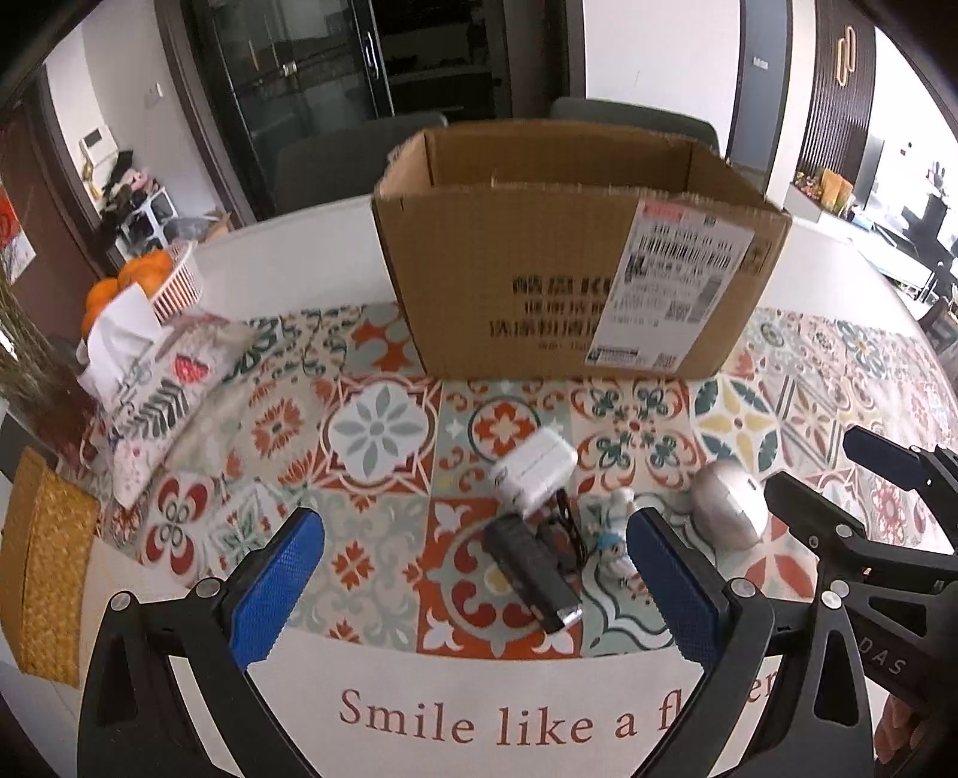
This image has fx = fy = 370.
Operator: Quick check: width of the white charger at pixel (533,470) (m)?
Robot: 0.033 m.
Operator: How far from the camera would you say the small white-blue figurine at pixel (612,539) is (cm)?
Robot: 17.9 cm.
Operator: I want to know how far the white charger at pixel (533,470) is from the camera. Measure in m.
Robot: 0.186 m.
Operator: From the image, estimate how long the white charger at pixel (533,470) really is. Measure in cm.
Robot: 4.7 cm.
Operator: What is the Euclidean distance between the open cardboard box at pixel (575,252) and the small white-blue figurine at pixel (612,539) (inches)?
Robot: 6.0 in.
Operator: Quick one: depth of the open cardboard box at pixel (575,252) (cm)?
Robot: 17.2 cm.
